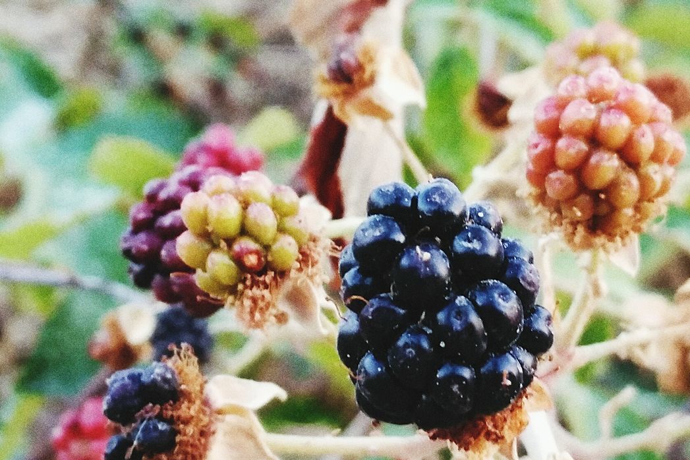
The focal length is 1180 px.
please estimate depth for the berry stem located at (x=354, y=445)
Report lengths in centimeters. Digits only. 10.0
